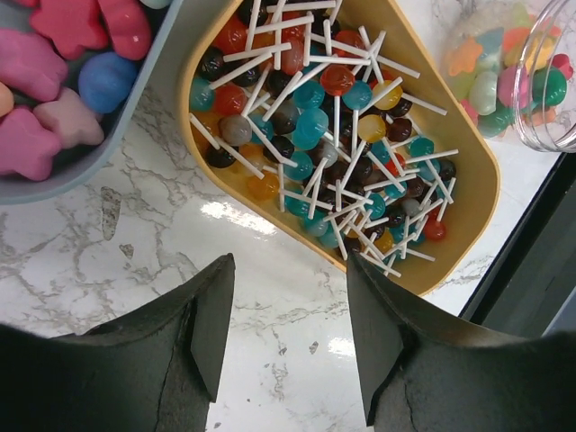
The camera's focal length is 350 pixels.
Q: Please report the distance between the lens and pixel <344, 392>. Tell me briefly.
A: From the lens, pixel <344, 392> is about 29.2 cm away.
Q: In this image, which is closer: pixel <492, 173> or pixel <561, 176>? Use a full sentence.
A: In the comparison between pixel <492, 173> and pixel <561, 176>, the closer to the camera is pixel <492, 173>.
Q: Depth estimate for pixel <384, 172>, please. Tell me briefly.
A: Looking through the camera, pixel <384, 172> is about 19.2 cm away.
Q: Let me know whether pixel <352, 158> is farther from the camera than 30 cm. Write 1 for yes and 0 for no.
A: 0
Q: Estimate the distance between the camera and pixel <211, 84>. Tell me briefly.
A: The camera is separated from pixel <211, 84> by 14.9 cm.
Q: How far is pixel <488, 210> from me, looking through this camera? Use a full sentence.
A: From the viewpoint of this photo, pixel <488, 210> is 21.4 cm away.
